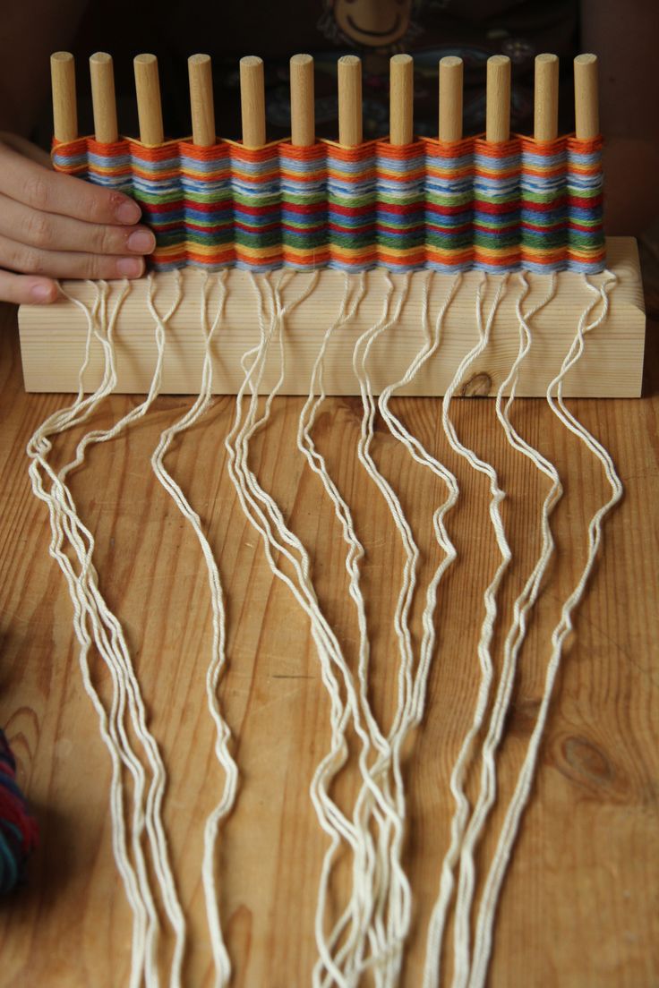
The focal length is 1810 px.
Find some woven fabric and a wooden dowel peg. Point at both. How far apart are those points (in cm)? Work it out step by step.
Woven fabric: at (361, 203), depth ~ 81.2 cm
Wooden dowel peg: at (201, 100), depth ~ 79.9 cm
Offset in the image plane ~ 8.3 cm
Depth offset = 81.2 - 79.9 = 1.3 cm
Total distance = sqrt(offset in the image plane**2 + depth offset**2) = sqrt(8.3**2 + 1.3**2) = 8.4 cm
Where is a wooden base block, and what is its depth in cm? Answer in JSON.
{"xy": [320, 311], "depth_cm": 81.3}
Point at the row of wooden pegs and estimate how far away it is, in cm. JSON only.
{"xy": [307, 98], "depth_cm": 79.6}
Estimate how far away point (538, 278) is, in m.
0.82
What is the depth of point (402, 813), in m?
0.63
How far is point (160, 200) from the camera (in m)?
0.82
